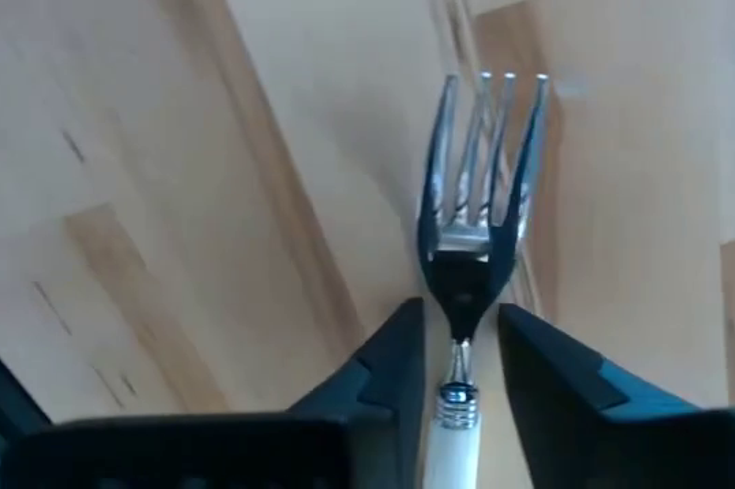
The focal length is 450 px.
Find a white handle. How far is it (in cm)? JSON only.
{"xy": [454, 443], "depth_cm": 10.1}
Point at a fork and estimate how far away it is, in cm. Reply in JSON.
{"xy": [469, 236], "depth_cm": 8.6}
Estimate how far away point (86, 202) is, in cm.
9.0
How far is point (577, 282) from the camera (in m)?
0.099
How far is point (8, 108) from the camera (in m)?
0.082
